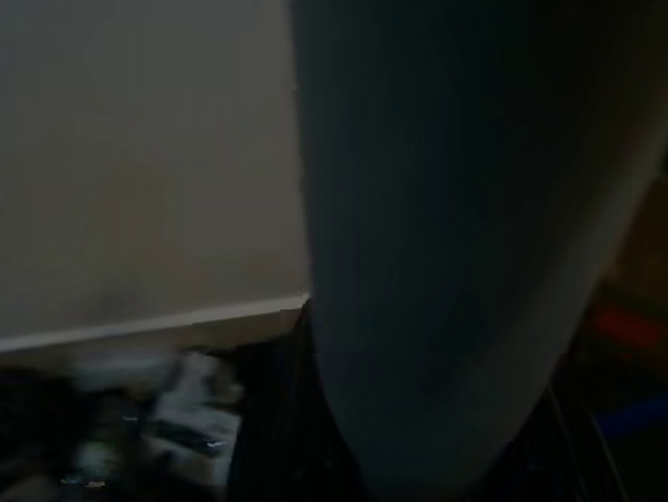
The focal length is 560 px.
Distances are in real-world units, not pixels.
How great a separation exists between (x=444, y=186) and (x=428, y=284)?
0.035 feet

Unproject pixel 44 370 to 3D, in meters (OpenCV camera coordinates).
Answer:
(-0.398, 0.165, 0.798)

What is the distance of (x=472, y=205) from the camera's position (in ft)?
0.16

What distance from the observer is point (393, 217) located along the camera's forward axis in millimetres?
52

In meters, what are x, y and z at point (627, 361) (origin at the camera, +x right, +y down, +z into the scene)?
(0.485, 0.182, 0.892)

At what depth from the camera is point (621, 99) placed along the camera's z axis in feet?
0.14

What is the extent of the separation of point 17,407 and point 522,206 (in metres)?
0.85

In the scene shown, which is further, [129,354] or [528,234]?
[129,354]

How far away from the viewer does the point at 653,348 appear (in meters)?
0.85

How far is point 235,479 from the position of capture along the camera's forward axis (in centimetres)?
6.6

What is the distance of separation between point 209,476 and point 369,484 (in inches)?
29.53

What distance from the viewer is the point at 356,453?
68mm

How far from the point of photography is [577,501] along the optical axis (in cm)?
6.3

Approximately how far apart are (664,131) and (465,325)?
0.085 ft

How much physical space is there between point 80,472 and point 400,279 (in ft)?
2.54

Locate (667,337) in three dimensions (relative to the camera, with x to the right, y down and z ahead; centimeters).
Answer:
(51.2, 13.3, 82.3)

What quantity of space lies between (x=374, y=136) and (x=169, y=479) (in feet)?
2.50

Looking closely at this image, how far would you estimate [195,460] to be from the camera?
2.481 ft

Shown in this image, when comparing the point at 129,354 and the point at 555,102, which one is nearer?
the point at 555,102

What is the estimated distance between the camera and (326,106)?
50 millimetres

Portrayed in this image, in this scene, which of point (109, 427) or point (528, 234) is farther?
point (109, 427)
